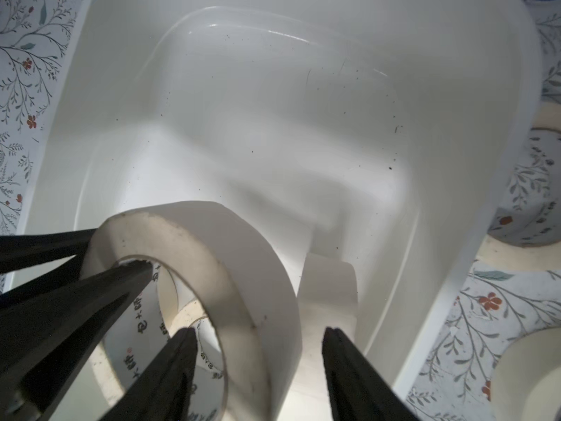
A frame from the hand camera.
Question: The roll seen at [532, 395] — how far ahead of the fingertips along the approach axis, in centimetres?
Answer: That'd be 4.7 centimetres.

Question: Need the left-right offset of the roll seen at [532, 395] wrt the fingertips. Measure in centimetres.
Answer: About 21.9 centimetres right.

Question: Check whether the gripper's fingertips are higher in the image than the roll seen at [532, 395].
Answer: Yes.

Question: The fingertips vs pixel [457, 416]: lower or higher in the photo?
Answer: In the photo, the fingertips appear higher than pixel [457, 416].

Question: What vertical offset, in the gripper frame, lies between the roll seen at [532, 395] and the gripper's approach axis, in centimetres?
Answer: About 12.6 centimetres down.

